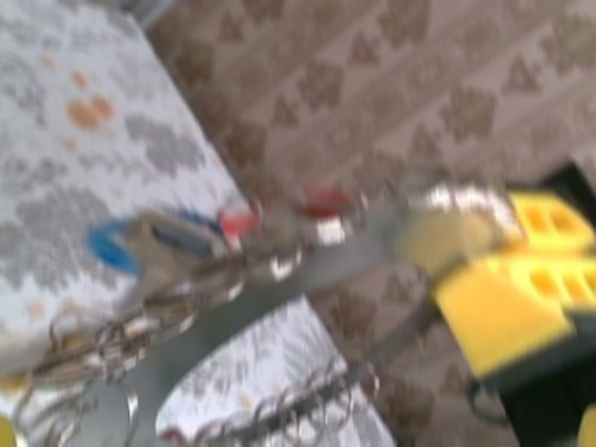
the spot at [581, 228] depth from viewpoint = 211 millimetres
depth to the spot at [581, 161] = 700 millimetres
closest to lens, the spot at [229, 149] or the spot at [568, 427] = the spot at [568, 427]
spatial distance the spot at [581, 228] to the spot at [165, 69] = 772 millimetres
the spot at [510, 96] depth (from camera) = 718 millimetres
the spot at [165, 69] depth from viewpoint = 888 millimetres
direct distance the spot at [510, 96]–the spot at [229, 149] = 383 millimetres
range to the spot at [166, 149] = 728 millimetres
